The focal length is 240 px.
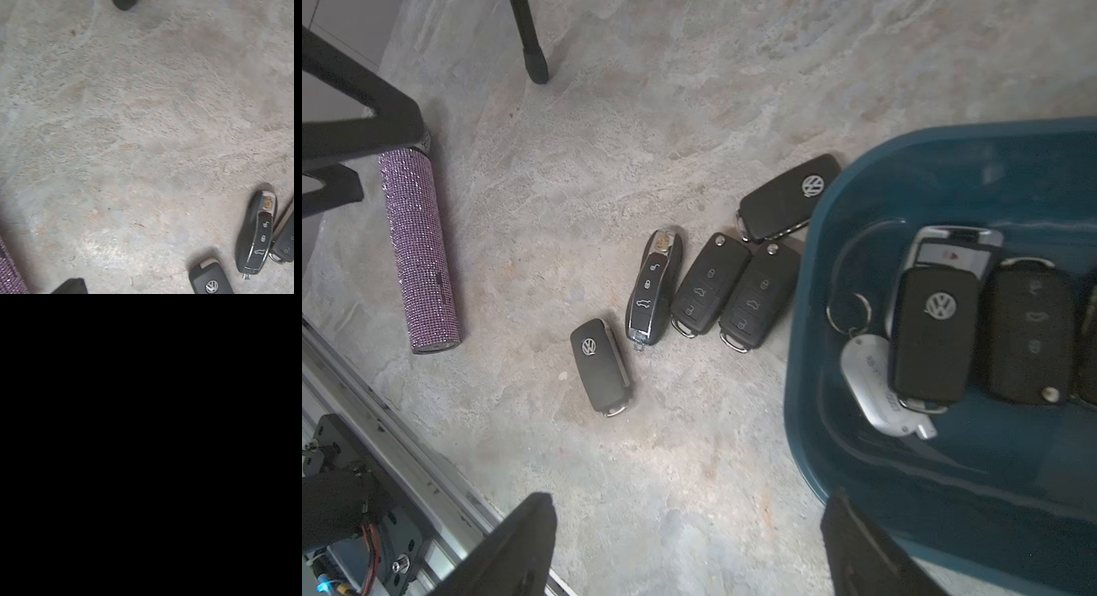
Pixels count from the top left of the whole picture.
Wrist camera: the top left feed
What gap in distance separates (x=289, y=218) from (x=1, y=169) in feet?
0.815

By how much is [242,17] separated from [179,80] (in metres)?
0.077

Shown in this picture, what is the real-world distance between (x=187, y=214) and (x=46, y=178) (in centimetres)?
12.0

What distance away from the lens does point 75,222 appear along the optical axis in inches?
8.56

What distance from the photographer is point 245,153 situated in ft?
0.705

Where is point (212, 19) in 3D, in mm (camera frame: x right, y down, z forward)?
(56, -101, 200)

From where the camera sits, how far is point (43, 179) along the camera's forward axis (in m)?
0.212

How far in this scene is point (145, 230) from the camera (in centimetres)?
22.1

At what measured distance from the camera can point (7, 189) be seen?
212 millimetres

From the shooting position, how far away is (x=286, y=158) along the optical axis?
21.7cm

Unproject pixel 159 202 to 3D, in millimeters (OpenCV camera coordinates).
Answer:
(12, 47, 218)

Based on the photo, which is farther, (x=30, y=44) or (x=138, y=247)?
(x=138, y=247)

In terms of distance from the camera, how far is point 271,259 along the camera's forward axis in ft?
0.723

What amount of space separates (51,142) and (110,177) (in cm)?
5.1

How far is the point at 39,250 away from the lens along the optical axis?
0.219 meters

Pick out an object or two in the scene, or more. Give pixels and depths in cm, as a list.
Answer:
- lone VW key [214, 292]: 21.3 cm
- chrome-trimmed key [257, 234]: 20.5 cm
